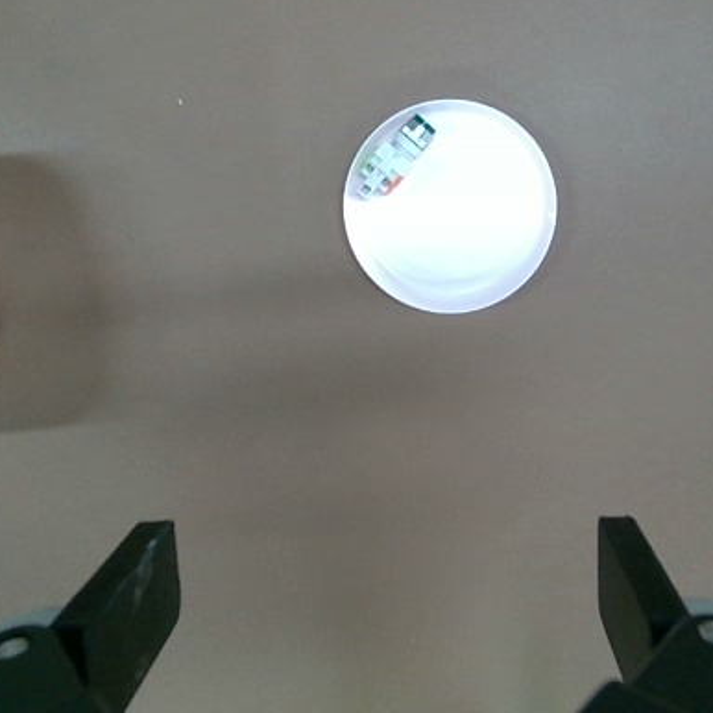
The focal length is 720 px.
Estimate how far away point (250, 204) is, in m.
0.64
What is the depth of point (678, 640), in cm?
10.5
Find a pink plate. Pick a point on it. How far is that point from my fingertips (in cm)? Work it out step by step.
Where the fingertips would meet: pixel (387, 532), depth ≈ 16.4 cm
Pink plate: pixel (460, 224), depth ≈ 63.1 cm
Ahead = object depth - fingertip depth = 63.1 - 16.4 = 46.7 cm
Right of the fingertips ≈ 3.4 cm
Down from the fingertips ≈ -10.2 cm
Distance = sqrt(ahead^2 + right^2 + down^2) = sqrt(46.7^2 + 3.4^2 + (-10.2)^2) = 47.9 cm
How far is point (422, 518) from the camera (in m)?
0.68
